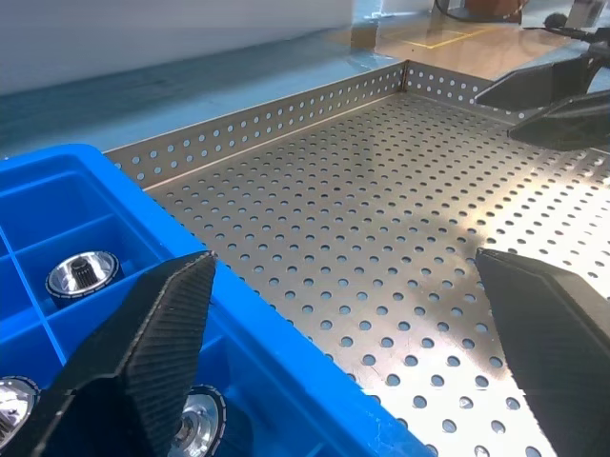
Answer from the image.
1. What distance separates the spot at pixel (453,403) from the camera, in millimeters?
175 mm
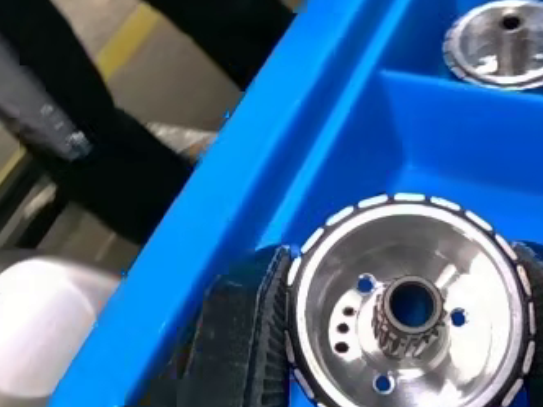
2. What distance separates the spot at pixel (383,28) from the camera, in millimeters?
149 mm
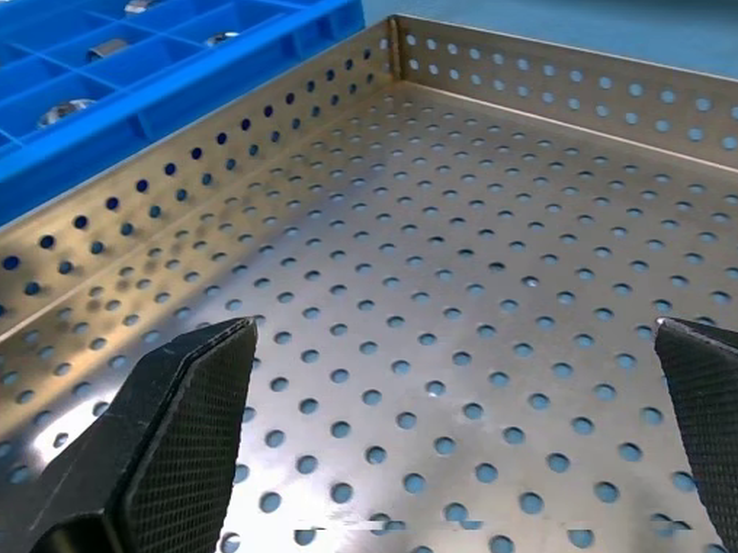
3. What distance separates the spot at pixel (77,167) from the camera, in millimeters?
248 mm
